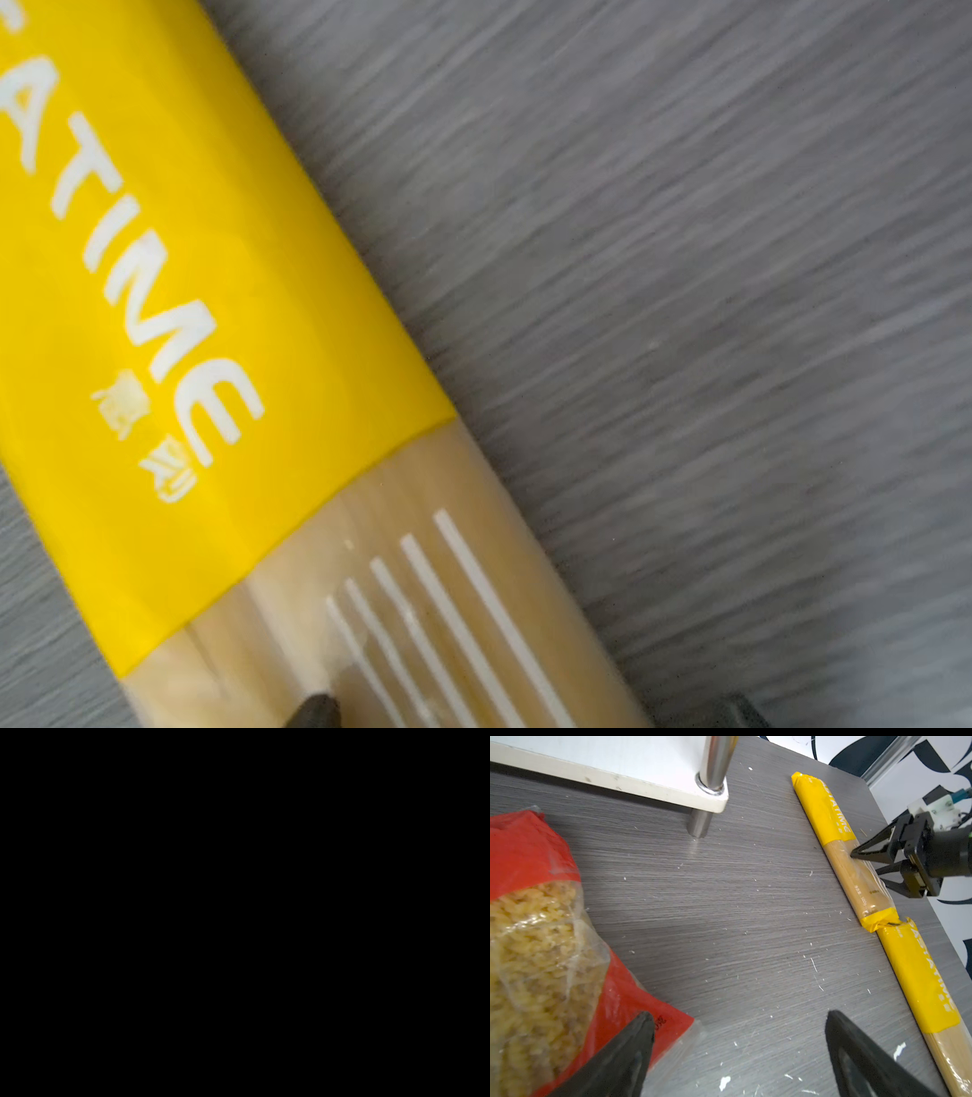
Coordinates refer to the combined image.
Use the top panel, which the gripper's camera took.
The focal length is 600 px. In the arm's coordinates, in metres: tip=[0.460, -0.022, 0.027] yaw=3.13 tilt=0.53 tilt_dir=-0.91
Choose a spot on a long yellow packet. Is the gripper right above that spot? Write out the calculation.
Long yellow packet: pixel (99, 229)
Going straight down, the gripper lands at: (524, 724)
Offset right in the picture ~ -0.064 m
Offset up in the picture ~ 0.072 m
Picture right, in the arm's axes = (cos(yaw), sin(yaw)) = (cos(3.13), sin(3.13)) = (-1.000, 0.012)
Picture up, in the arm's axes = (-sin(yaw), cos(yaw)) = (-0.012, -1.000)
Move = offset right * picture right + offset up * picture up = -0.064 * (-1.000, 0.012) + 0.072 * (-0.012, -1.000) = (0.063, -0.073) m
Target = tip + move = (0.460, -0.022) + (0.063, -0.073) = (0.523, -0.095) m
Distance to move = sqrt(0.063**2 + (-0.073)**2) = 0.096 m
Lined up (within 0.02 m)? 0.096 >= 0.02, so no
